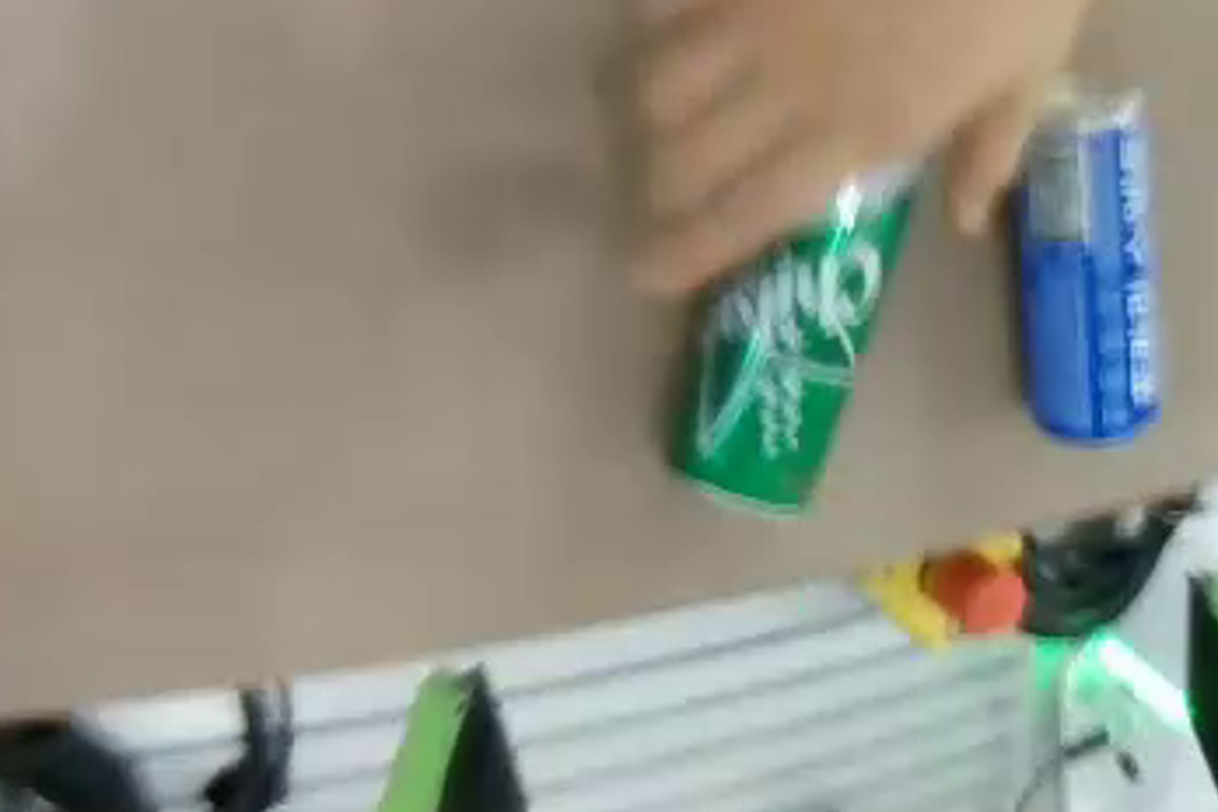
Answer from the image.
- Need the blue can at 1083,197's length.
(A) 23.9 inches
(B) 11.3 inches
(C) 5.3 inches
- C
- Ignore everything else; how wide is the blue can at 1083,197?
(A) 4.0 inches
(B) 2.0 inches
- B
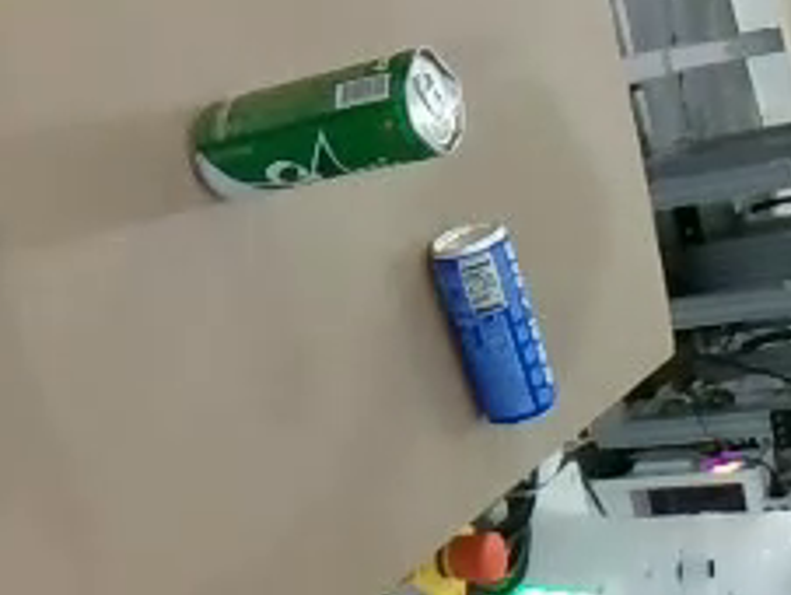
- Ignore everything else; how wide is the green can at 379,113?
(A) 3.2 inches
(B) 5.4 inches
(C) 1.9 inches
(D) 9.2 inches
- C
